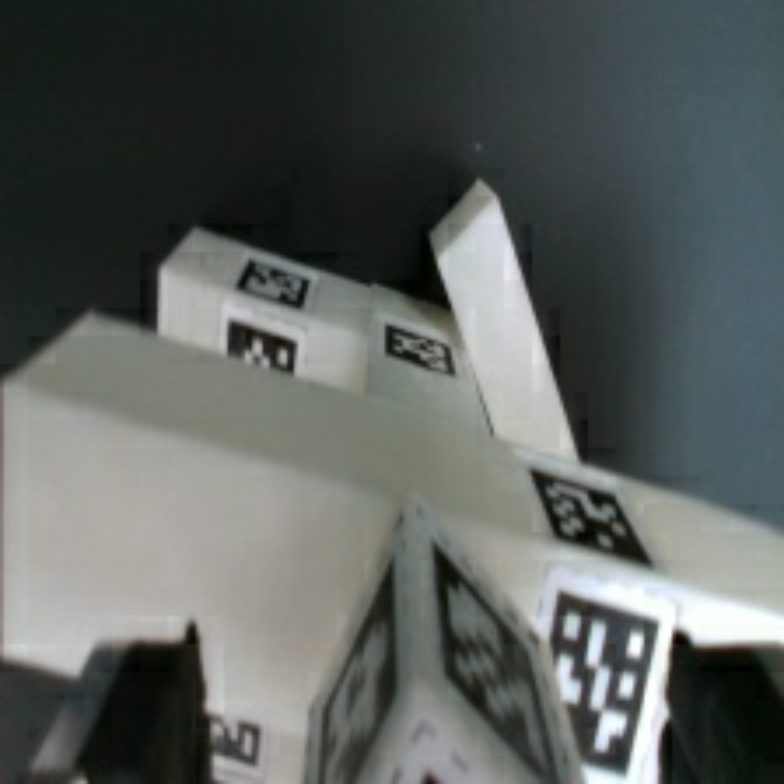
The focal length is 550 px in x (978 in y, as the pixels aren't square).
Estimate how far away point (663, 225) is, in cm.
19.3
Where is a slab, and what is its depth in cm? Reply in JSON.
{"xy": [246, 456], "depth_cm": 9.5}
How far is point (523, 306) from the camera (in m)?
0.16
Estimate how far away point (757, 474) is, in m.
0.21
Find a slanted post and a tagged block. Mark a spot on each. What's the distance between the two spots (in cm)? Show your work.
Slanted post: pixel (498, 309), depth ≈ 16.4 cm
Tagged block: pixel (474, 666), depth ≈ 7.3 cm
Difference across the image ≈ 3.9 cm
Depth difference = 16.4 − 7.3 = 9.1 cm
Distance = √(difference across the image² + depth difference²) = √(3.9² + 9.1²) = 9.9 cm
